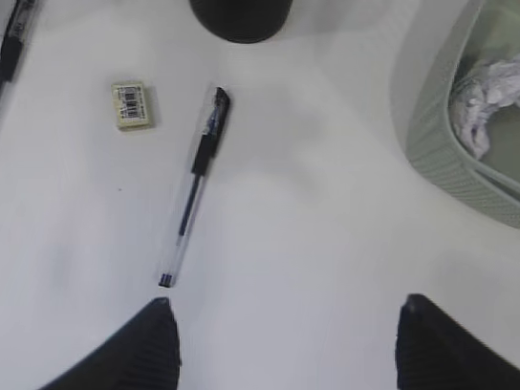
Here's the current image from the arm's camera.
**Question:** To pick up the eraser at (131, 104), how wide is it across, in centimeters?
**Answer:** about 2.4 cm

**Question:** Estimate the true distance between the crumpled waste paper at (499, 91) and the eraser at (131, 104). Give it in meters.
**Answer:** about 0.255 m

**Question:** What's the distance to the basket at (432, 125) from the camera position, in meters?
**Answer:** about 0.301 m

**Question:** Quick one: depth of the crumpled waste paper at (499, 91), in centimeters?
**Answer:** about 32.1 cm

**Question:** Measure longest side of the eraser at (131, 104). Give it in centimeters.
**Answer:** about 3.4 cm

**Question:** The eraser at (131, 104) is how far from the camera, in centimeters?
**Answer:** about 33.3 cm

